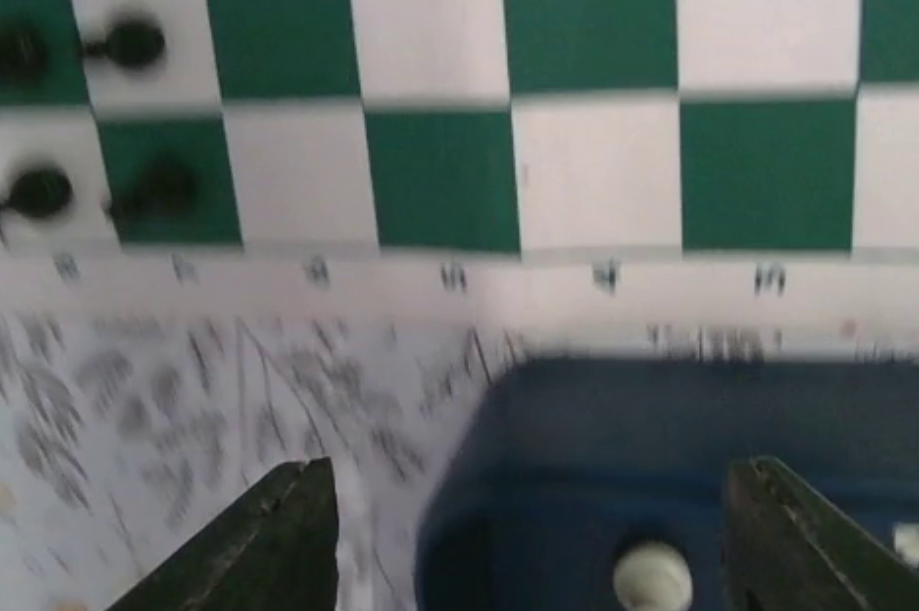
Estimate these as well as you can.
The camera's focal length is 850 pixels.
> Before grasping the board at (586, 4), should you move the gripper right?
yes
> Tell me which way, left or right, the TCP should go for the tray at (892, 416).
Confirmed: right.
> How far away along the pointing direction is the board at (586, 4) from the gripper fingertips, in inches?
Approximately 4.5 in.
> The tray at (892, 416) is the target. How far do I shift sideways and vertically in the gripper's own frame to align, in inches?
It's 2.9 in right and 1.6 in down in the gripper's frame.
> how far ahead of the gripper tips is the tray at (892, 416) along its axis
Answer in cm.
6.5 cm more.
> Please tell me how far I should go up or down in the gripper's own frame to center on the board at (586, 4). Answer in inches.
You'd move 1.2 in up.
